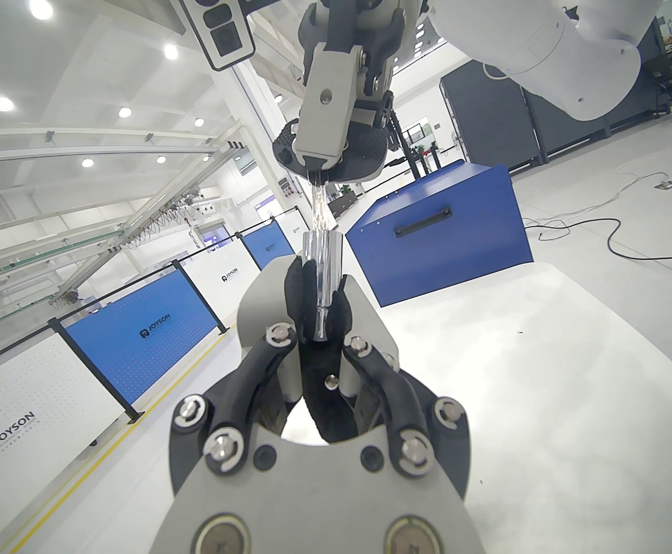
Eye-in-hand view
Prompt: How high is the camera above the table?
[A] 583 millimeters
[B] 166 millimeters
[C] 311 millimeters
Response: C

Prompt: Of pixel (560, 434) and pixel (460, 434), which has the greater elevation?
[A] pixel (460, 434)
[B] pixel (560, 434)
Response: A

